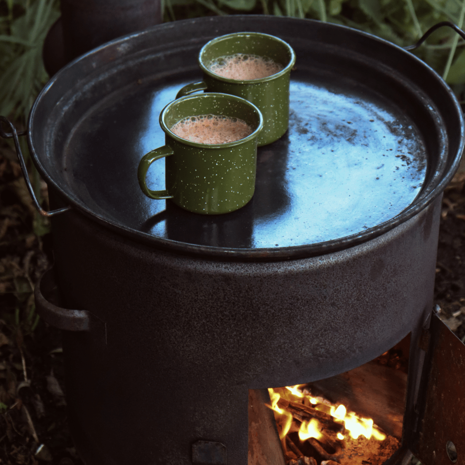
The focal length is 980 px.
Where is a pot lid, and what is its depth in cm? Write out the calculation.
Position in the image: (299, 176)
Edges: (28, 136), (461, 143)
Span in pixels = √((461 - 28)² + (143 - 136)²) = 433 px
True span ≈ 38.4 cm
Distance = focal length × true span / span in pixels = 980 × 38.4 / 433 = 86.9 cm
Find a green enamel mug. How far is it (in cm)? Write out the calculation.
Position in the image: (205, 161)
Edges: (186, 209), (231, 95)
Span in pixels = √((231 - 186)² + (209 - 95)²) = 123 px
True span ≈ 9.7 cm
Distance = focal length × true span / span in pixels = 980 × 9.7 / 123 = 77.3 cm
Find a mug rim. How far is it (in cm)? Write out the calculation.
Position in the image: (210, 145)
Edges: (158, 120), (263, 122)
Span in pixels = √((263 - 158)² + (122 - 120)²) = 105 px
True span ≈ 8.3 cm
Distance = focal length × true span / span in pixels = 980 × 8.3 / 105 = 77.5 cm
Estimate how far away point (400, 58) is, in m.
0.918
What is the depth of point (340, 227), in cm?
78.3
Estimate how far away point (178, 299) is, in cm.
76.0
